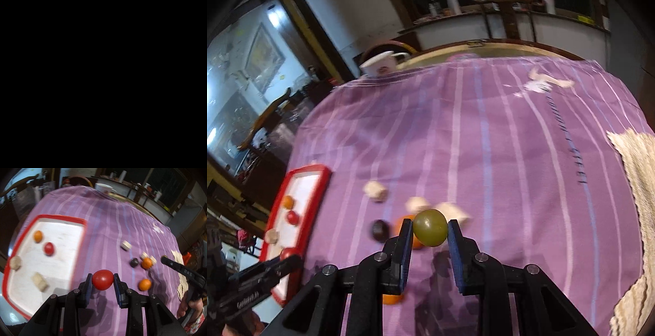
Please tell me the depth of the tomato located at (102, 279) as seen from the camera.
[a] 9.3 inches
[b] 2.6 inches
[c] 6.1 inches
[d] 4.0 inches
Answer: [d] 4.0 inches
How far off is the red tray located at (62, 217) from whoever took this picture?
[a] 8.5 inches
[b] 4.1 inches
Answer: [a] 8.5 inches
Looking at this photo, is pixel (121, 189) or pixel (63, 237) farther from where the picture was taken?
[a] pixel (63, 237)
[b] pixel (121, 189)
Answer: [b] pixel (121, 189)
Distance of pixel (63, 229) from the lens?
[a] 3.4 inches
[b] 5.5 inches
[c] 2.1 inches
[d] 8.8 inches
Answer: [d] 8.8 inches
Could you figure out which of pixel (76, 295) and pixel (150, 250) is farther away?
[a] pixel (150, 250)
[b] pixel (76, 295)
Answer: [a] pixel (150, 250)
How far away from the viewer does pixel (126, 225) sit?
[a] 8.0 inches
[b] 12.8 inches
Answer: [b] 12.8 inches
